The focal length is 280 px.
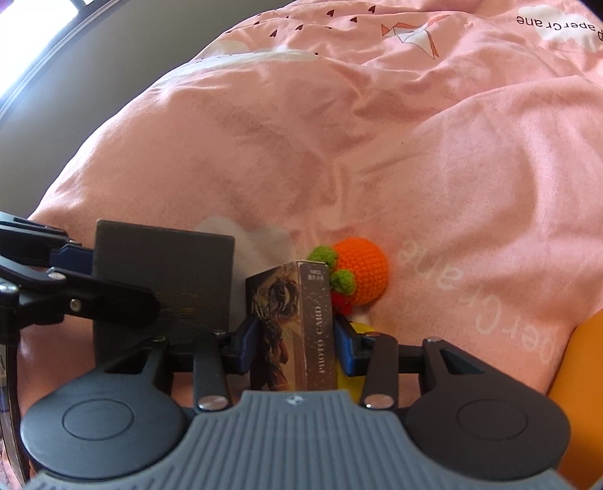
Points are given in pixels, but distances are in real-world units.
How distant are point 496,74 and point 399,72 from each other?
10.6 cm

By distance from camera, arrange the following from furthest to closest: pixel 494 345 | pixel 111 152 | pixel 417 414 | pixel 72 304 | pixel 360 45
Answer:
pixel 360 45
pixel 111 152
pixel 494 345
pixel 72 304
pixel 417 414

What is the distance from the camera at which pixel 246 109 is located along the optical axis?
183 millimetres

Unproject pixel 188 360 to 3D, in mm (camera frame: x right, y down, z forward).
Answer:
(-38, 38, 90)

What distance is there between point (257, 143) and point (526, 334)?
213 mm

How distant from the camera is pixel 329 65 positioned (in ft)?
0.73

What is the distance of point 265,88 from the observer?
7.45 inches

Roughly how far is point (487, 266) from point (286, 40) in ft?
1.10

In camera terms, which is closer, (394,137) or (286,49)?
(394,137)

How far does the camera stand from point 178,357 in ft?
0.29

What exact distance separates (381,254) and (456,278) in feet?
0.16

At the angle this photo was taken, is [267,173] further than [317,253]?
Yes

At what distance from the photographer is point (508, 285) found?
13.1 cm

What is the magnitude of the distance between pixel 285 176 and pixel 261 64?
11.2cm

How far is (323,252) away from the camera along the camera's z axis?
160 millimetres

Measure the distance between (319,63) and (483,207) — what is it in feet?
0.62

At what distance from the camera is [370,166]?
197mm

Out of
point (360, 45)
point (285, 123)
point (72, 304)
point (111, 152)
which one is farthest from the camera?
point (360, 45)

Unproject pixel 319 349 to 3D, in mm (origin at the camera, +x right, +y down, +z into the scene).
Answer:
(11, 46, 132)

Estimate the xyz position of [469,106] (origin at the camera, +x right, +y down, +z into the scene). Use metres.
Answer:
(0.143, -0.122, 0.178)

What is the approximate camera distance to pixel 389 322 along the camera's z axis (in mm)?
159

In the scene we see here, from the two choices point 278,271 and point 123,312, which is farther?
point 278,271

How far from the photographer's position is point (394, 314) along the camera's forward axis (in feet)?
0.52
